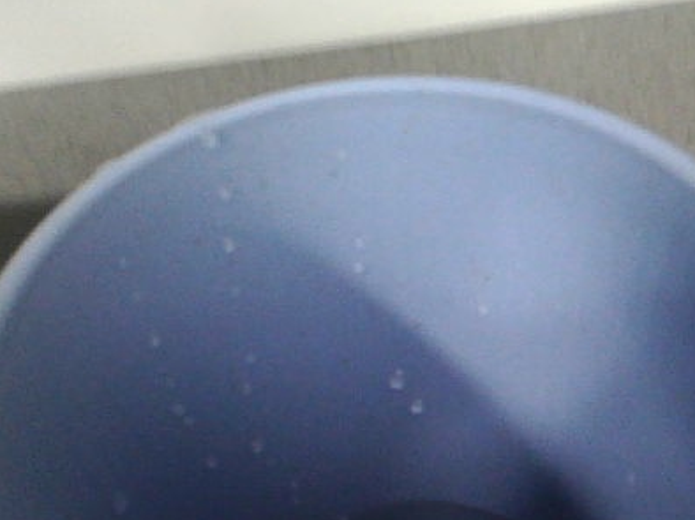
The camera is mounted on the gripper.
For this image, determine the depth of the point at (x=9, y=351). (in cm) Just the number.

7.5

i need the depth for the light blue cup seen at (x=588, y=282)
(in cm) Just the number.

9.3

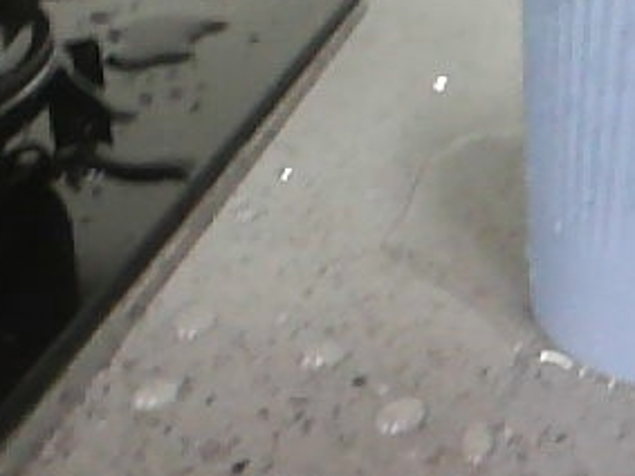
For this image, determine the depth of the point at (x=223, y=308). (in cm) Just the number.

24.0

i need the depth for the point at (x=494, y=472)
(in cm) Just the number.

19.2

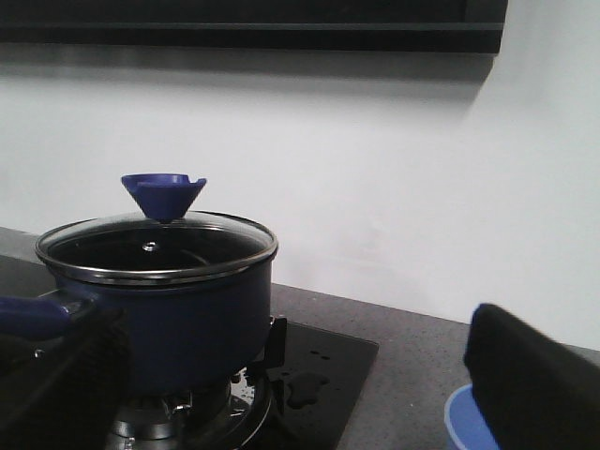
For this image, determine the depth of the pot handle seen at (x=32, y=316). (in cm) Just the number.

26.7

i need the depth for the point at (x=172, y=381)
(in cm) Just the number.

30.5

